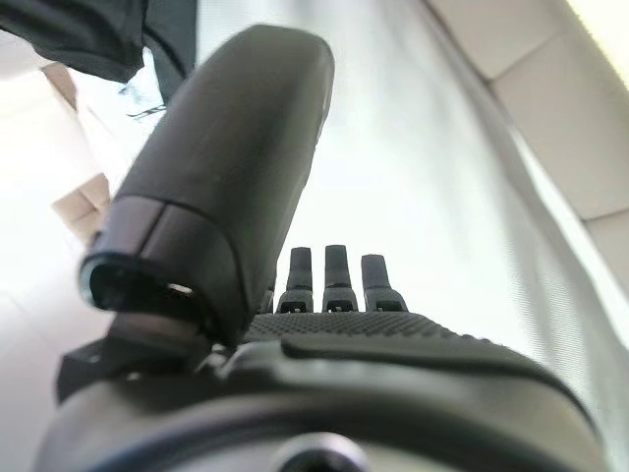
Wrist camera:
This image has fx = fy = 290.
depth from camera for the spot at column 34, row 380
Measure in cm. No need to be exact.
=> Around 120 cm.
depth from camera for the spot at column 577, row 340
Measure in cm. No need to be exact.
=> Around 40 cm.
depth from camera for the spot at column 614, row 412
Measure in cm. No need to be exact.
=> Around 42 cm.
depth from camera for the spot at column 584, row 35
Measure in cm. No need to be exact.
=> Around 35 cm.
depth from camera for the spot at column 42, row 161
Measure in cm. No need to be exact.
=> Around 139 cm.
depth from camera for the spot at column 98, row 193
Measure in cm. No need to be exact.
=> Around 149 cm.
